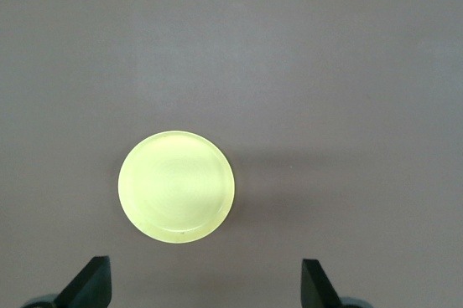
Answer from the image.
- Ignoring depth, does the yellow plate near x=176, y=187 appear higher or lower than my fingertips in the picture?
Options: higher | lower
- higher
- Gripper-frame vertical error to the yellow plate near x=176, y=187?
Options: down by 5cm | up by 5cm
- down by 5cm
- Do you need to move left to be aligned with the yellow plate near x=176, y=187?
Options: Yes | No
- Yes
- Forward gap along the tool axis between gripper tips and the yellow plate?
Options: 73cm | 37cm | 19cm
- 37cm
